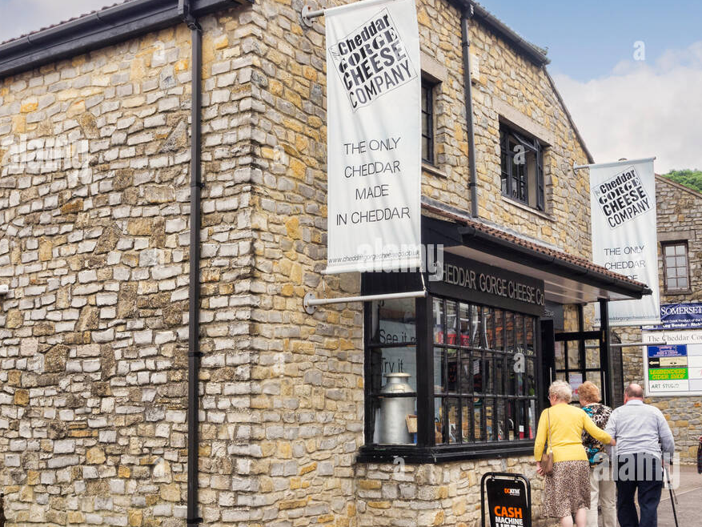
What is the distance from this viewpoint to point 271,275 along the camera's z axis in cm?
805

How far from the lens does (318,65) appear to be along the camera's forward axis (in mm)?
9083

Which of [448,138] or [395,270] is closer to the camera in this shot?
[395,270]

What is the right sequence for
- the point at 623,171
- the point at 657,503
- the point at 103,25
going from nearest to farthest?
1. the point at 657,503
2. the point at 103,25
3. the point at 623,171

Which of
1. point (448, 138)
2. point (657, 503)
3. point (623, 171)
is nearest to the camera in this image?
point (657, 503)

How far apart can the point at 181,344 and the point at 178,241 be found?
1067 millimetres

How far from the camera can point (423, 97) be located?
36.4 feet

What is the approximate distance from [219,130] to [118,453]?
3533 mm

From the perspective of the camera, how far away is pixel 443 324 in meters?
9.10

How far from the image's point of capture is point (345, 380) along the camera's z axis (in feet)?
28.9

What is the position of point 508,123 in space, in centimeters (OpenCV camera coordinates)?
(253, -223, 1290)

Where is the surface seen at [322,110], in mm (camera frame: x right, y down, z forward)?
(-312, -1677, 9020)

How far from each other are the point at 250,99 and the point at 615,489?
5980 millimetres

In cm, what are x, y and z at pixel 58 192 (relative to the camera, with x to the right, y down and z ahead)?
(-336, -81, 957)

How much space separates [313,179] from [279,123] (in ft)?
2.33

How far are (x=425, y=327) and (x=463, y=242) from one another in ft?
3.33

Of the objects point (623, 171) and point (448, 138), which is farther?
point (623, 171)

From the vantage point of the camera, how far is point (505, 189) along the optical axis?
1286cm

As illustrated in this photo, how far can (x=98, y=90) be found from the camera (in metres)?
9.39

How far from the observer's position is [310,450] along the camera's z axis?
26.9ft

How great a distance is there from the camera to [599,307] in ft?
49.9

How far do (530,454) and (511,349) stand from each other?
53.6 inches

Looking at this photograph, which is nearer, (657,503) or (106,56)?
(657,503)
